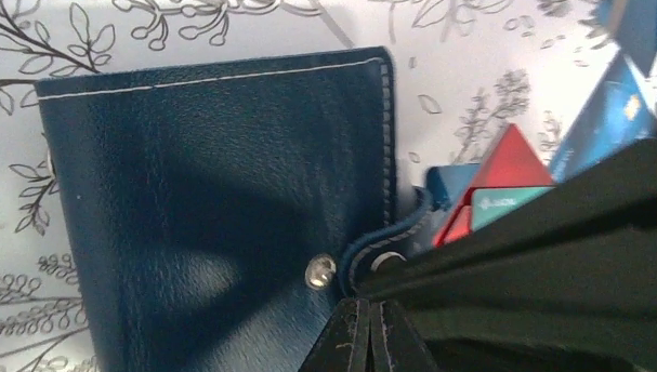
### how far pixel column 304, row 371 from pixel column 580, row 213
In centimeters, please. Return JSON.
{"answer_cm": 6.3}

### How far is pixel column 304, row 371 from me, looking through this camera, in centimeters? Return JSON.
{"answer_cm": 6.7}

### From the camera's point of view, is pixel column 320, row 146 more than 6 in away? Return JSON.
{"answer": false}

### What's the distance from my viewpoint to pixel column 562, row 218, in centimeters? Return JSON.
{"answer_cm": 9.3}

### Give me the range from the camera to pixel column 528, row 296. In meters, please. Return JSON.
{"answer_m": 0.084}

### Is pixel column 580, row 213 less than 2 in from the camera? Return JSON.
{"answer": false}

